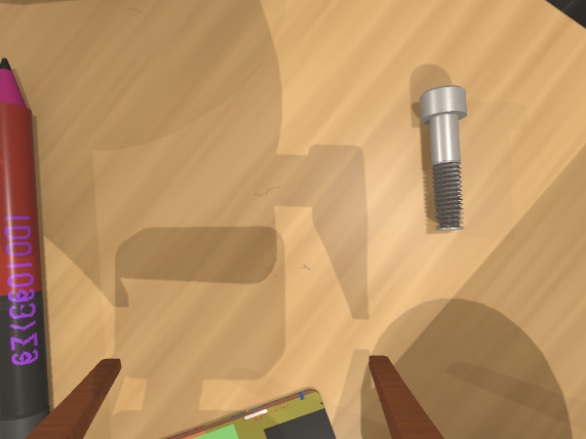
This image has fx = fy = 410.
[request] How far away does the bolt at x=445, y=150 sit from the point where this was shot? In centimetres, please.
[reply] approx. 11.5 centimetres
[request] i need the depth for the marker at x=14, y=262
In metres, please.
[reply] approx. 0.115 metres
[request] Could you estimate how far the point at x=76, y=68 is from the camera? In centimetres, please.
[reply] approx. 13.0 centimetres
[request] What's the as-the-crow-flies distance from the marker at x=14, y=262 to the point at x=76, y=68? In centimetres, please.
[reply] approx. 6.4 centimetres
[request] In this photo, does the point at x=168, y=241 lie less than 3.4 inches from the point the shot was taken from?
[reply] no
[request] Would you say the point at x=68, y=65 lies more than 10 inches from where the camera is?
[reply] no
